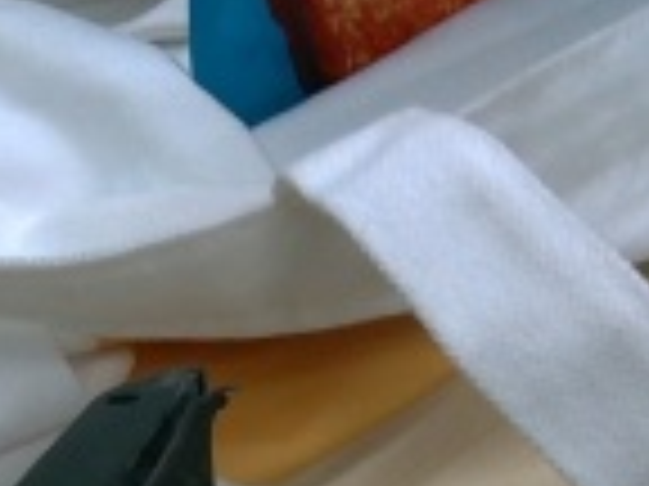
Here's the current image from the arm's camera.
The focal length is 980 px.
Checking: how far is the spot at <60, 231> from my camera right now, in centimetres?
19.6

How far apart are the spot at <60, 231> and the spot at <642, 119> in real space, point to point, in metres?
0.115

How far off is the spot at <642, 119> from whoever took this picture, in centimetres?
18.9

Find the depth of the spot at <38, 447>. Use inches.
7.0

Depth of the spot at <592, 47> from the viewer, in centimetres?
18.2

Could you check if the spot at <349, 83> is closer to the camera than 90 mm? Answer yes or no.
No

